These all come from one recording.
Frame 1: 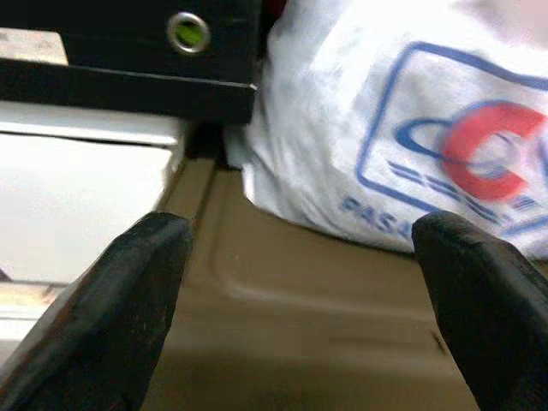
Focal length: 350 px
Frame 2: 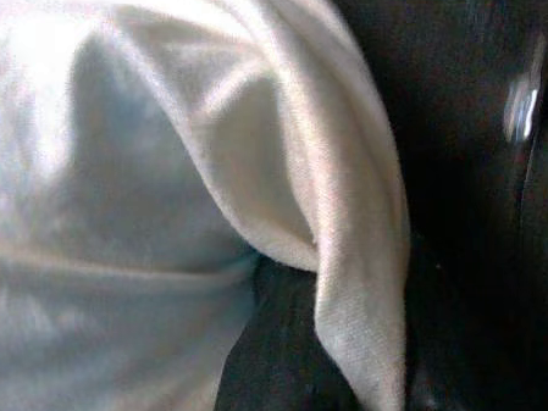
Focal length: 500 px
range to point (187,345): 8cm.
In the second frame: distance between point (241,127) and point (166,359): 4cm.
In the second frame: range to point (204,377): 8cm.
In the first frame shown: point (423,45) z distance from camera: 23cm.
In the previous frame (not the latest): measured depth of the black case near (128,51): 24cm.
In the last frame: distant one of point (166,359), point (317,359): Point (166,359).
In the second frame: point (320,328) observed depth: 6cm.
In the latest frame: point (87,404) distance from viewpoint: 8cm.
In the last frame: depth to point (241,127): 7cm.
